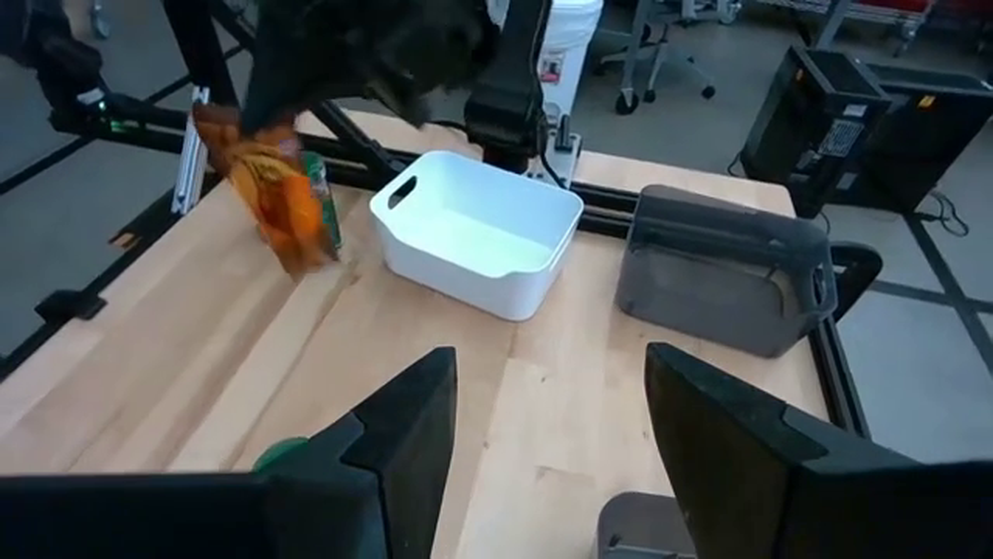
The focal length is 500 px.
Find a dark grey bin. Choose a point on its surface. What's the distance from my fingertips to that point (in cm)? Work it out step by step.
Where the fingertips would meet: pixel (547, 366), depth: about 10.9 cm
Dark grey bin: pixel (725, 266), depth: about 52.0 cm
Ahead = object depth - fingertip depth = 52.0 - 10.9 = 41.1 cm
Right of the fingertips: about 22.5 cm
Down from the fingertips: about -3.3 cm
Total distance = sqrt(ahead^2 + right^2 + down^2) = sqrt(41.1^2 + 22.5^2 + (-3.3)^2) = 47.0 cm
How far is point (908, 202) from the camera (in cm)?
219.1
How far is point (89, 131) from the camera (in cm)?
69.5
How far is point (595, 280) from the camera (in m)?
0.567
